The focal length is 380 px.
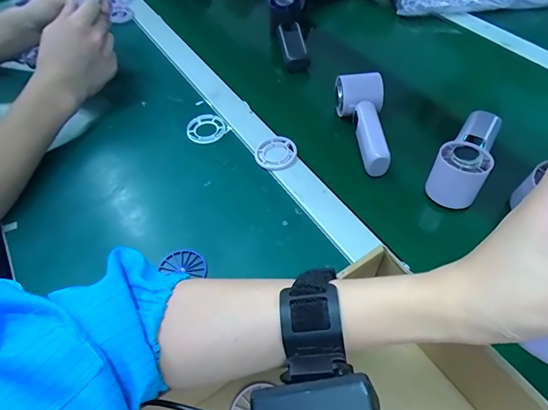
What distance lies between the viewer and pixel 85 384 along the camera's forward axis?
0.186m

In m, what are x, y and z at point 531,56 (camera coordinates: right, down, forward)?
(0.414, -0.239, 0.611)

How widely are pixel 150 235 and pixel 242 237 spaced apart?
0.345 feet

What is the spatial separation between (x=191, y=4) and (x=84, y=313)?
0.779 meters

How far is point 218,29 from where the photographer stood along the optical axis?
0.838 meters

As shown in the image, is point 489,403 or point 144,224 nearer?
point 489,403

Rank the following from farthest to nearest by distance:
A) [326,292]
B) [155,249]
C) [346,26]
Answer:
[346,26] > [155,249] > [326,292]

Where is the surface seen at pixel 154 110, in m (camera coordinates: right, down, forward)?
(-0.176, -0.140, 0.558)

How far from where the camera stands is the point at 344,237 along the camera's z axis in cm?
41.2

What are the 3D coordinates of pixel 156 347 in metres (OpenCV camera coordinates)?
(-0.070, 0.085, 0.227)

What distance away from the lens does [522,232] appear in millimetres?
192

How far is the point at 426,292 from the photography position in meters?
0.212

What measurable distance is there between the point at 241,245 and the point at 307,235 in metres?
0.073

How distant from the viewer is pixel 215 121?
0.536 meters

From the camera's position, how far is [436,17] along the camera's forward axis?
2.244ft

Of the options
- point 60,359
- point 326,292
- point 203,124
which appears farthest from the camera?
point 203,124

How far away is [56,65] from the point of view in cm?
49.0

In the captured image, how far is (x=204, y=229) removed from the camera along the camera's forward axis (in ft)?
1.386

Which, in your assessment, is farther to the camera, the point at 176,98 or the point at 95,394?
the point at 176,98

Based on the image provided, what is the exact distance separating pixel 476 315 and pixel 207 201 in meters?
0.315

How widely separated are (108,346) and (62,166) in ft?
1.198

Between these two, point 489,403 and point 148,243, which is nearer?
point 489,403
